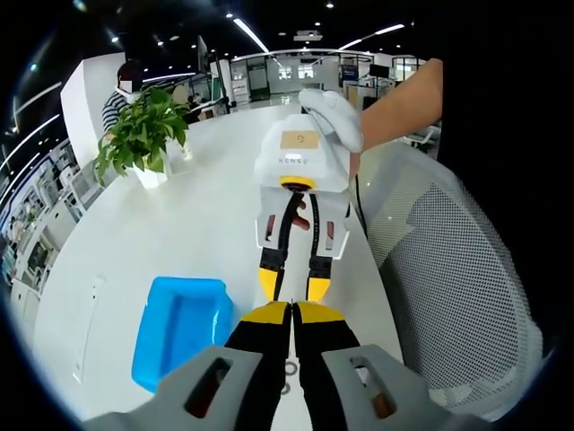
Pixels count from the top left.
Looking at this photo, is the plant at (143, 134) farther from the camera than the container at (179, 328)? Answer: yes
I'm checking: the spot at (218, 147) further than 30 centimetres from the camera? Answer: yes
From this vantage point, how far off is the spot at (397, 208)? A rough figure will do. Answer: ~29 centimetres
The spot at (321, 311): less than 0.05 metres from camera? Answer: no
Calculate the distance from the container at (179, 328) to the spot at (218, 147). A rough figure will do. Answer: ~73 centimetres
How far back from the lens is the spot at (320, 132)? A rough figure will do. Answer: ~12 centimetres
